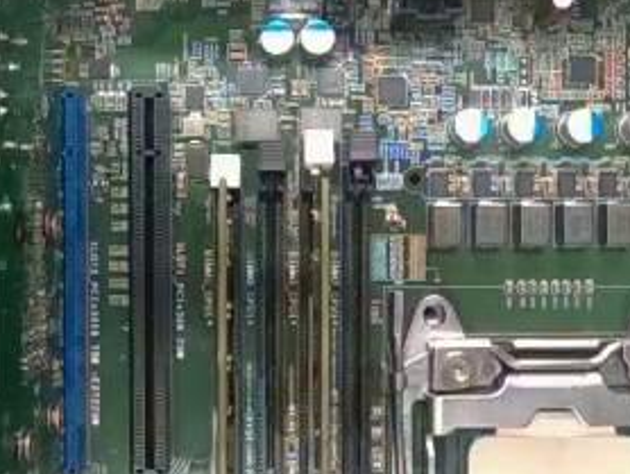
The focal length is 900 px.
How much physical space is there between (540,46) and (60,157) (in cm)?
11.6

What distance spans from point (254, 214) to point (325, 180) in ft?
0.069

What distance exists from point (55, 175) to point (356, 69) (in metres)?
0.075

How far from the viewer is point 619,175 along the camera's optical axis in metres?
0.219

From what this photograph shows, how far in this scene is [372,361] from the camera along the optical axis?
0.217 metres

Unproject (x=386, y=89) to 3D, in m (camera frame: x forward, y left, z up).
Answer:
(0.215, -0.017, 0.035)

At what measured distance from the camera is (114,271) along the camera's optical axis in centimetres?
21.4

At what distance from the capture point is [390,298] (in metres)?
0.217

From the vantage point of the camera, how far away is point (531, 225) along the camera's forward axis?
21.3 centimetres

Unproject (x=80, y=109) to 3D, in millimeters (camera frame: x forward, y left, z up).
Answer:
(207, 55, 30)

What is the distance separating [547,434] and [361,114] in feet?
0.286

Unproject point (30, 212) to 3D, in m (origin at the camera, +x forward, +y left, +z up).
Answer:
(0.175, 0.056, 0.005)

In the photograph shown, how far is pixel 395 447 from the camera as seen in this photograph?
217mm

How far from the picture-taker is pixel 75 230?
0.209 metres

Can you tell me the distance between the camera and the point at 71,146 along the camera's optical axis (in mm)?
204

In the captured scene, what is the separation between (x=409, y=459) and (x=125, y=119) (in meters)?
0.106

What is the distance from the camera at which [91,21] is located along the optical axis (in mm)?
212
